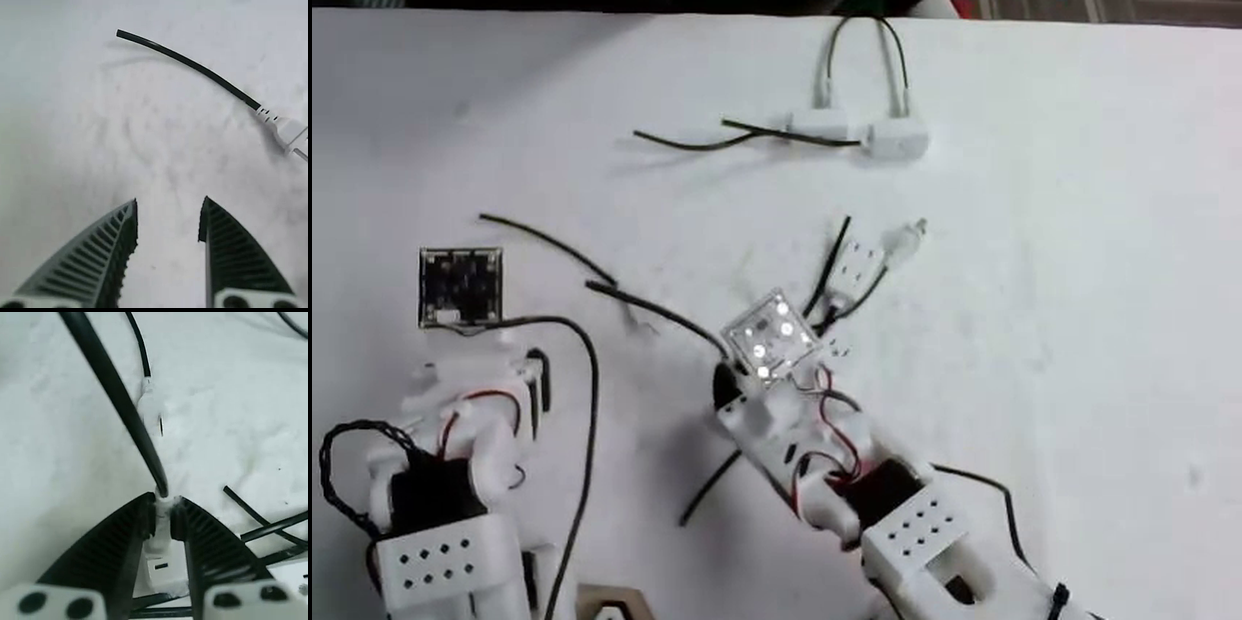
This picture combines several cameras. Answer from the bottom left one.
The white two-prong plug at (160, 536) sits 13.9 cm from the camera.
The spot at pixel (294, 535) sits 17.8 cm from the camera.
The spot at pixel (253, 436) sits 21.0 cm from the camera.
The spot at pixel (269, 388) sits 22.9 cm from the camera.
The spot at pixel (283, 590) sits 7.6 cm from the camera.
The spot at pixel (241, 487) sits 19.3 cm from the camera.
